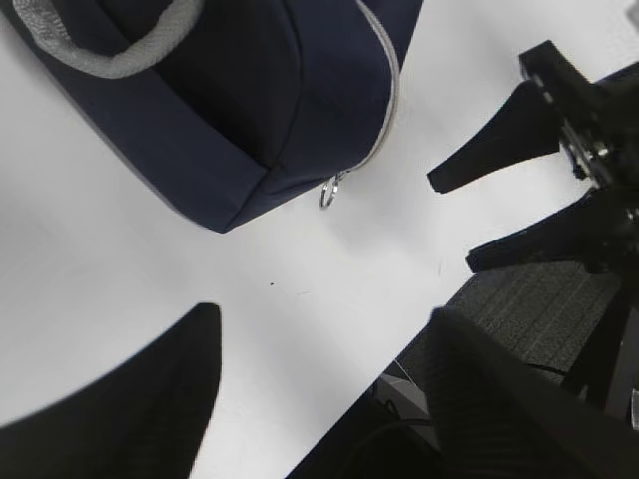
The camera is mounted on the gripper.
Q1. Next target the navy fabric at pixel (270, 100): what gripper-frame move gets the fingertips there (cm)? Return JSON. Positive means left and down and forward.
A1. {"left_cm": 2.2, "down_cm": -4.9, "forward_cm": 9.3}

